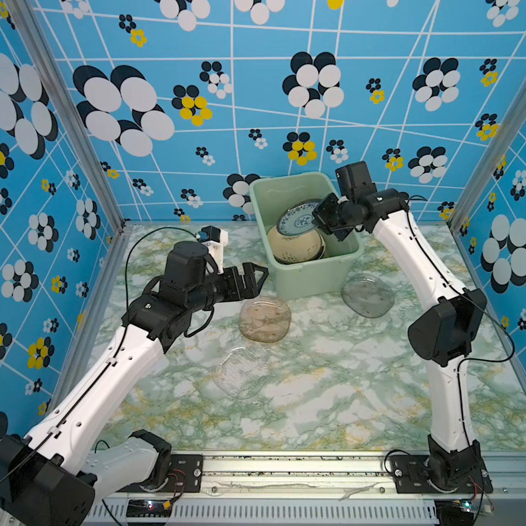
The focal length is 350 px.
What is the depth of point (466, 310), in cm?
58.6
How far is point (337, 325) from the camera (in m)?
0.98
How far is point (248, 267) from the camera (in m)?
0.65
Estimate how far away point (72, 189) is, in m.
0.99
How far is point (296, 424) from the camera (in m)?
0.82
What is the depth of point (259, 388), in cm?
85.5
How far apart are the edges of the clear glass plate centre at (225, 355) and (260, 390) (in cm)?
12.4
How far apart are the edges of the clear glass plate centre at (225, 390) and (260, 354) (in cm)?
12.4
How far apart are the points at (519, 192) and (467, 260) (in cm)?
29.3
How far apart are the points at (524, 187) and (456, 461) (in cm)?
72.4
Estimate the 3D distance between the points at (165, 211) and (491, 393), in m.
1.09
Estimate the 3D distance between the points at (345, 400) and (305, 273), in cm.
32.4
